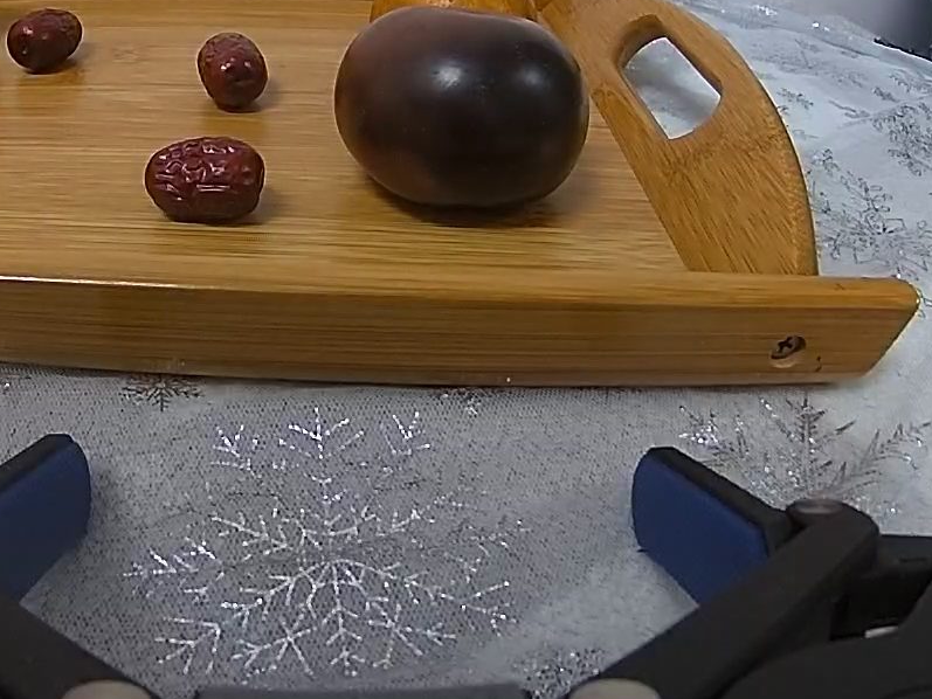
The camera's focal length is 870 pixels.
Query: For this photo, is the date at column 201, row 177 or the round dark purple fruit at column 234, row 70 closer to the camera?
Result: The date.
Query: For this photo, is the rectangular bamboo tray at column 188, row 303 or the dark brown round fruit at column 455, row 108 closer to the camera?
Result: The rectangular bamboo tray.
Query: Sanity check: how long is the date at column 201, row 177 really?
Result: 3 cm.
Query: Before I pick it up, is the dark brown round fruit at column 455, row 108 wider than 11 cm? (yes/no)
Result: No.
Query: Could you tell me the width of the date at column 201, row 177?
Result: 2 cm.
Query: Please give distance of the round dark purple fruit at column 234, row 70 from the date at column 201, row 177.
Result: 7 cm.
